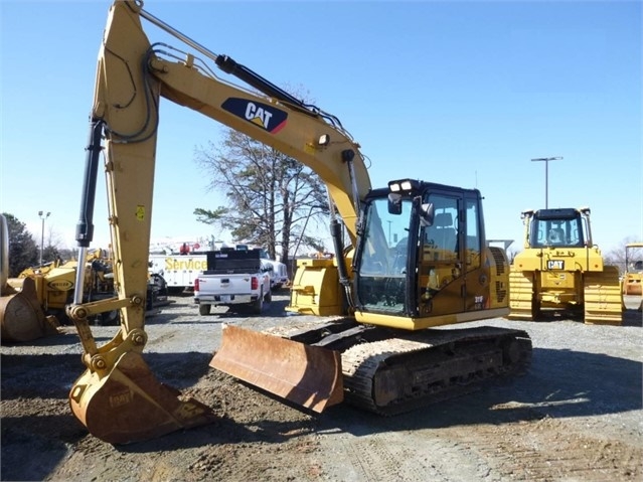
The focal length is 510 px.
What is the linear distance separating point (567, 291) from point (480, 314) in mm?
8122

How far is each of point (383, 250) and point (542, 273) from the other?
9.19 m

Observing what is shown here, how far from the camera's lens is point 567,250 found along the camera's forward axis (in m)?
13.9

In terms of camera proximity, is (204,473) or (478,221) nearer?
(204,473)

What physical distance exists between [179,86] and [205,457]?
3800 mm

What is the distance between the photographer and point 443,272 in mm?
6539

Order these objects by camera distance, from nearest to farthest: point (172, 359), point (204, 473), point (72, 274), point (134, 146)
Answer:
1. point (204, 473)
2. point (134, 146)
3. point (172, 359)
4. point (72, 274)

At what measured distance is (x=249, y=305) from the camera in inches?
643

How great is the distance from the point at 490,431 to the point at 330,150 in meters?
3.94

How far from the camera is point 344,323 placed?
302 inches

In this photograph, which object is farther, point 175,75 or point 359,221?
point 359,221

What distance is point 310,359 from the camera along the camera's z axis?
18.9 feet

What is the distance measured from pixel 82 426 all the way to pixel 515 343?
6008 mm

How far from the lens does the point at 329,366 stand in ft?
18.1

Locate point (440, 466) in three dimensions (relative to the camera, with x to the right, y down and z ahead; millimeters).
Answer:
(1039, 1972, 4500)

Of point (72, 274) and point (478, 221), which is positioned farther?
point (72, 274)

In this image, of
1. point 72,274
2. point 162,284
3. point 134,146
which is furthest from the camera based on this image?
point 162,284

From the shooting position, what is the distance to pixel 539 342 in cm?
1070

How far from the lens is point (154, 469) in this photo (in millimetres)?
4367

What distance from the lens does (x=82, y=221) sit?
4.90 m

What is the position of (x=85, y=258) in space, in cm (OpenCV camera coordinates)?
(-229, 17, 498)

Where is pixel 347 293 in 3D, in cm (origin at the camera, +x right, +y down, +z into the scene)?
(35, 70, 687)

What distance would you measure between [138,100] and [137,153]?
1.85 ft
